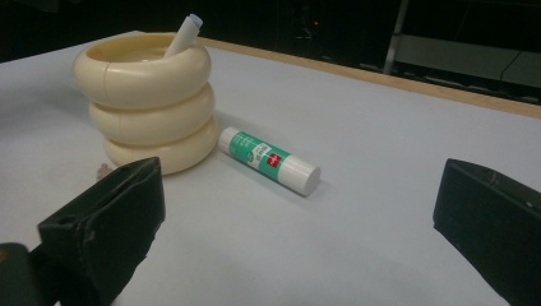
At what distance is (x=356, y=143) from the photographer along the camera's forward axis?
0.28m

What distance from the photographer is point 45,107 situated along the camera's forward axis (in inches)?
13.42

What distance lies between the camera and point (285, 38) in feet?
5.43

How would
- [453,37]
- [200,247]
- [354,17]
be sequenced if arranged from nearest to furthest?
[200,247]
[453,37]
[354,17]

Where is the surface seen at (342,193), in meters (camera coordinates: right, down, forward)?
(0.059, 0.033, 0.228)

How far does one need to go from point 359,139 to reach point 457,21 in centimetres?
163.3

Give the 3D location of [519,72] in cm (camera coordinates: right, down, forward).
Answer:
(117.7, -38.0, 130.0)

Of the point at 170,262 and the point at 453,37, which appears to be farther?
the point at 453,37

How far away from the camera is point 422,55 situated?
153.4 centimetres

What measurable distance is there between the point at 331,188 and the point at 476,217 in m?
0.16

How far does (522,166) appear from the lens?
254 mm

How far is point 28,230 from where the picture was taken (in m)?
0.20

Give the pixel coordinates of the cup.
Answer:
(149, 105)

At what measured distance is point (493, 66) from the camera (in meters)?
1.35

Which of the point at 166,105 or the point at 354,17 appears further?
the point at 354,17

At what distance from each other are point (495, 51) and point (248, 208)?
163.9 centimetres

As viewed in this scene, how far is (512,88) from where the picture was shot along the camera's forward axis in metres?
1.61
